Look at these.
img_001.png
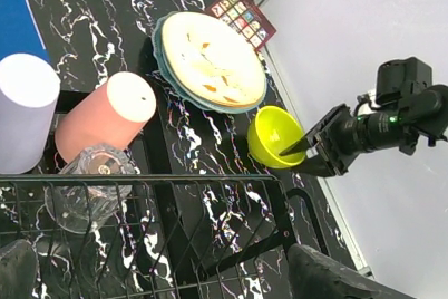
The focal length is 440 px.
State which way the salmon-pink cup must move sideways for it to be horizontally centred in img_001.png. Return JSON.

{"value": "right"}

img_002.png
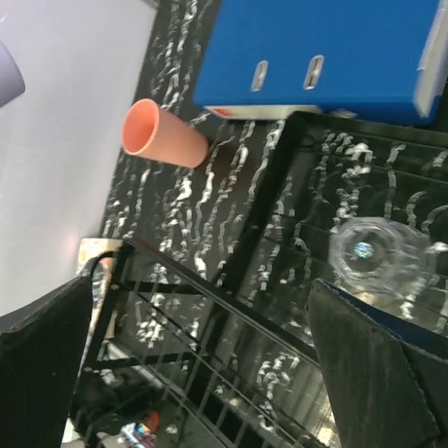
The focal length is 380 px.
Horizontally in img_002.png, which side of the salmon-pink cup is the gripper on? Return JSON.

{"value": "right"}

